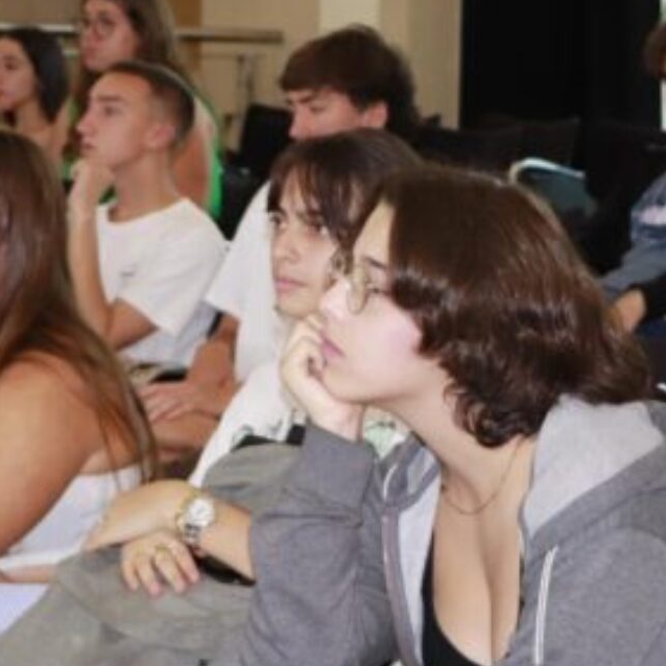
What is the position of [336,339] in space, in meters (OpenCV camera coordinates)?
(0.00, 0.01, 2.19)

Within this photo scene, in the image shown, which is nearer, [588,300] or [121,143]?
[588,300]

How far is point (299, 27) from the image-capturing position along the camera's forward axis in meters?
10.2

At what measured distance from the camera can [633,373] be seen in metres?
2.18

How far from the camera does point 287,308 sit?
299 centimetres

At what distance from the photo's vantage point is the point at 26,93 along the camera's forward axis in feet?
22.9

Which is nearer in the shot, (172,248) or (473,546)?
(473,546)

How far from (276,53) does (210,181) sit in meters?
4.89

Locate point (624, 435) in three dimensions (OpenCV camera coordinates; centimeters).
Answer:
(27, 10, 210)

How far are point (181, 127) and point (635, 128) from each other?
332 cm

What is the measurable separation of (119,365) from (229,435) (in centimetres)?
21

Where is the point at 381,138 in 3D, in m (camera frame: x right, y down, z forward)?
(0.06, -0.26, 3.02)

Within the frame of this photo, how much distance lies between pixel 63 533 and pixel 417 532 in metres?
0.79

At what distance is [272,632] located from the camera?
7.70 ft

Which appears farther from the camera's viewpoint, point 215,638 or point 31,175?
point 31,175

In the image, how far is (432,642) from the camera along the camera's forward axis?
92.5 inches

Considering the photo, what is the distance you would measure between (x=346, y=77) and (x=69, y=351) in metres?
1.36

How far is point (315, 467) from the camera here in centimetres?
237

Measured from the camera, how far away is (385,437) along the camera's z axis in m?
2.87

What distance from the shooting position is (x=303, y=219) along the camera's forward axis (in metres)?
3.00

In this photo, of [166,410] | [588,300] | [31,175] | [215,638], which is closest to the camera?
[588,300]

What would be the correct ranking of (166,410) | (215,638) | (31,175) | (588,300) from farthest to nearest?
(166,410) → (31,175) → (215,638) → (588,300)

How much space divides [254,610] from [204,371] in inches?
78.9
